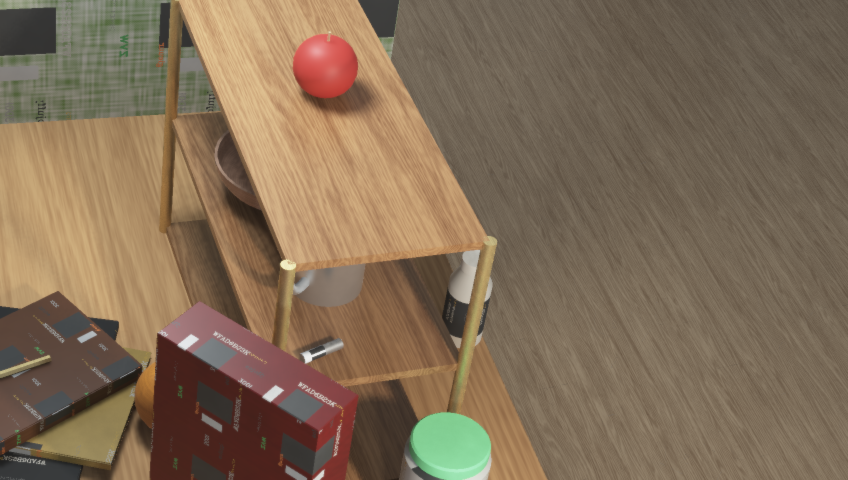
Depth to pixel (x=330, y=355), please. Approximately 5.3 feet.
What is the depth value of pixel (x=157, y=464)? Approximately 5.1 feet.
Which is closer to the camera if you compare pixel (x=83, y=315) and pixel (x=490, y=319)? Pixel (x=83, y=315).
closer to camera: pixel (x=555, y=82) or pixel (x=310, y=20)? Pixel (x=310, y=20).
